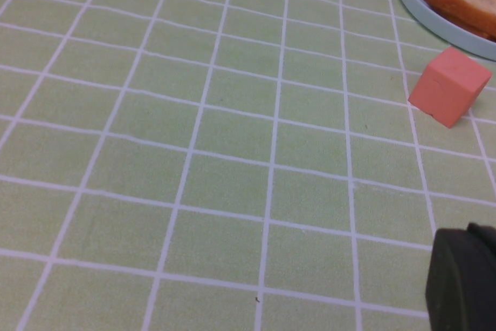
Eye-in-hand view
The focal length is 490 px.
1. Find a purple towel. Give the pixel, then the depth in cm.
Not found.
